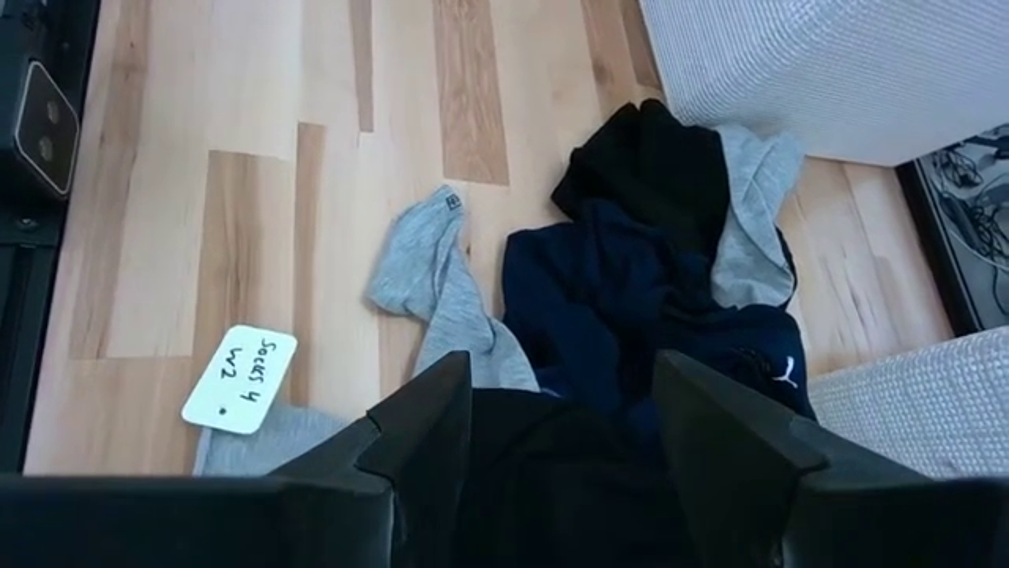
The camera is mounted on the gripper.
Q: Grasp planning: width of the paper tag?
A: 3.5 cm
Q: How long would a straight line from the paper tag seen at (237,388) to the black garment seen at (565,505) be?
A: 15.8 cm
